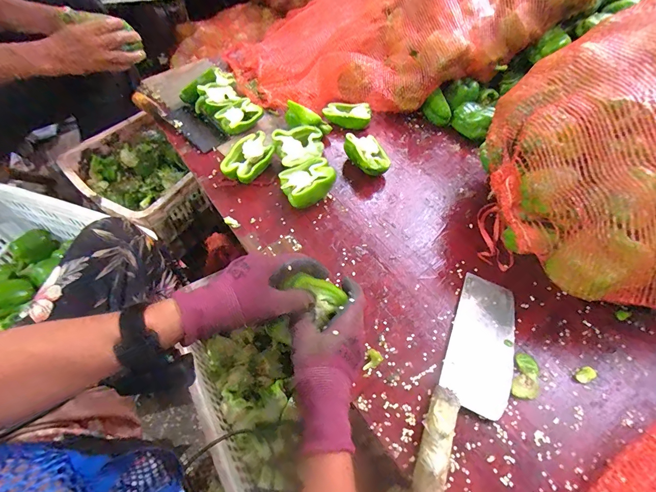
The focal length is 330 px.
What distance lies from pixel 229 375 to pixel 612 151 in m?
0.697

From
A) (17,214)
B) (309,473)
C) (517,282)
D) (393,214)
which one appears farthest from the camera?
(17,214)

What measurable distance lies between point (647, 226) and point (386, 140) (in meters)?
0.490

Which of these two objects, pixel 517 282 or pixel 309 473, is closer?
pixel 309 473

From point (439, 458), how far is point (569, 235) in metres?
0.326

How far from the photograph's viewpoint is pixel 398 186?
0.670 meters

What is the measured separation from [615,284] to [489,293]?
0.506 ft

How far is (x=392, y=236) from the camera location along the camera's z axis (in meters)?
0.587

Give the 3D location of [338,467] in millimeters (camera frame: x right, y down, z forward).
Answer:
(9, 188, 281)

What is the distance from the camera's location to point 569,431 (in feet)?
1.388

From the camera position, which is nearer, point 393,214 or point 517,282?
point 517,282

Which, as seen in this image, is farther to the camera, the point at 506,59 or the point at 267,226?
the point at 506,59

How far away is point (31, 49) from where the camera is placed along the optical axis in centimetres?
75.6

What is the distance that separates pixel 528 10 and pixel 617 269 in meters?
0.610

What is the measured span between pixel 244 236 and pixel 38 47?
27.25 inches

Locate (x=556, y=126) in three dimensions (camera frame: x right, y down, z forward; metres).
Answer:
(0.293, -0.153, 0.425)

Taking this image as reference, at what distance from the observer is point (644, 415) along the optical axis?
17.05 inches

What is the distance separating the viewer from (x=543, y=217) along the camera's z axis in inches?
18.06

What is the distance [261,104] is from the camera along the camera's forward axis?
2.866 ft

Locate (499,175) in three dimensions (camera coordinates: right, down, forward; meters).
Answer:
(0.267, -0.110, 0.516)

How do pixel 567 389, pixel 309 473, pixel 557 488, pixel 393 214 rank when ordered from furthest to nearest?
pixel 393 214, pixel 567 389, pixel 557 488, pixel 309 473

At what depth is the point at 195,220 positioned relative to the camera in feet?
3.117

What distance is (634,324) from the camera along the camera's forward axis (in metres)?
0.504
